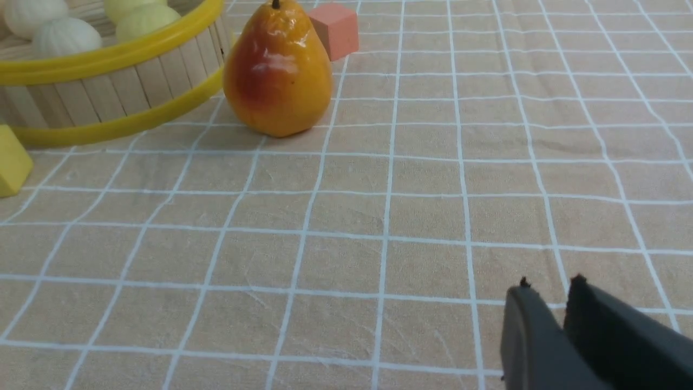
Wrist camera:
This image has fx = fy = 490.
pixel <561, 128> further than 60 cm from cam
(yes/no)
no
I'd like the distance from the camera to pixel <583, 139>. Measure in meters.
0.34 m
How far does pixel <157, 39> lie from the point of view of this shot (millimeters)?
352 mm
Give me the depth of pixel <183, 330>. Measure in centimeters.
25 cm
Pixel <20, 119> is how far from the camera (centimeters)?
36 cm
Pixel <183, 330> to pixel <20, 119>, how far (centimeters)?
23 cm
